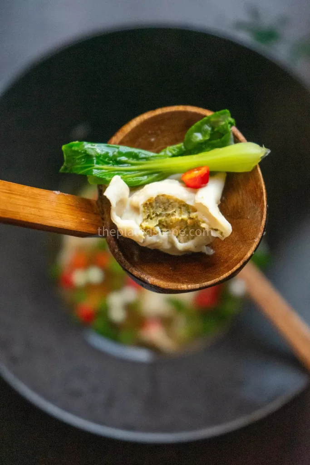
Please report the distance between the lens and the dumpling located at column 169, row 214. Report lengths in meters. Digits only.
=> 0.193
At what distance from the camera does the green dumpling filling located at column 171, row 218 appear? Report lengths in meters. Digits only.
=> 0.191
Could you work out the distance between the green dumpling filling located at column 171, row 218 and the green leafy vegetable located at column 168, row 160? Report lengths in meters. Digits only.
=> 0.026
